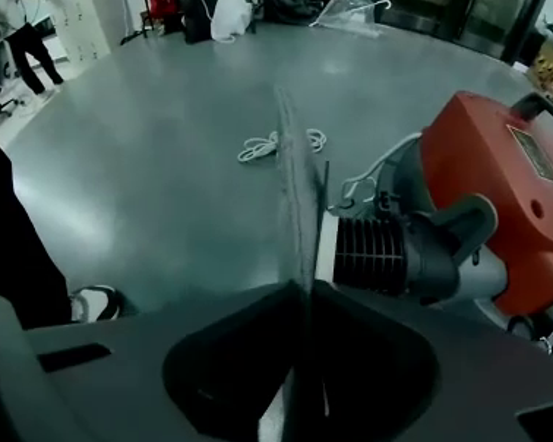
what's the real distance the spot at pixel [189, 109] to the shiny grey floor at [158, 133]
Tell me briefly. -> They're about 7.1 inches apart.
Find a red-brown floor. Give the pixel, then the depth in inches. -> The camera can't see the red-brown floor from here.
